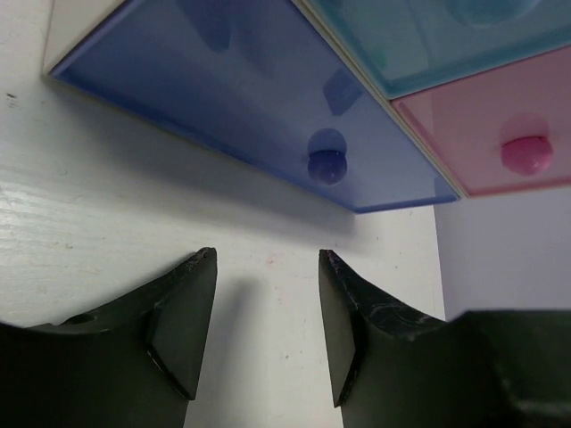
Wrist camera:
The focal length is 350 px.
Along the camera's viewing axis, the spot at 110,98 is 122 mm out.
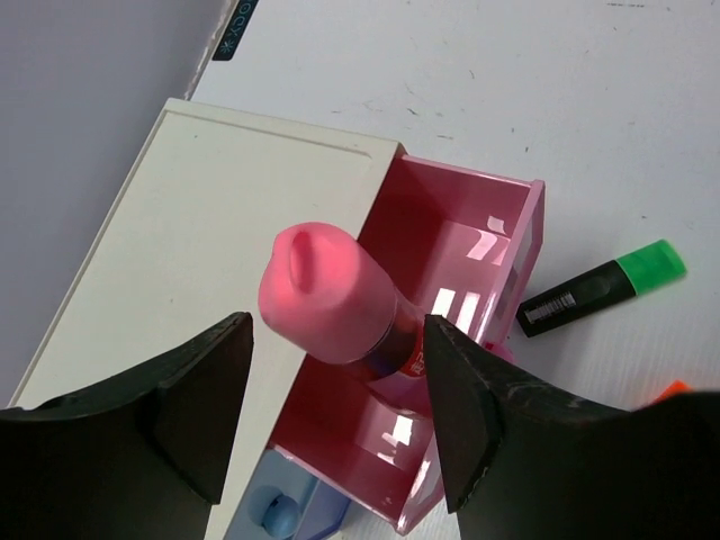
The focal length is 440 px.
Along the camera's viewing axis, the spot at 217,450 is 114 mm out.
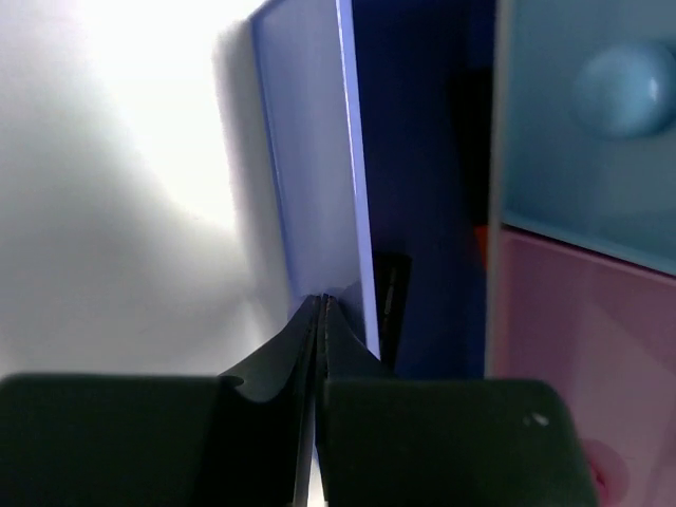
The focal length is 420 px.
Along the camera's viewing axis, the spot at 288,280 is 195 mm out.
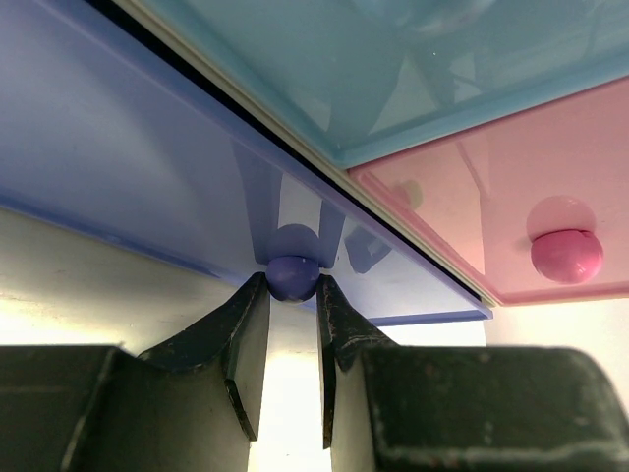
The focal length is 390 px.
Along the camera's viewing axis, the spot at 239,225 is 111 mm out.
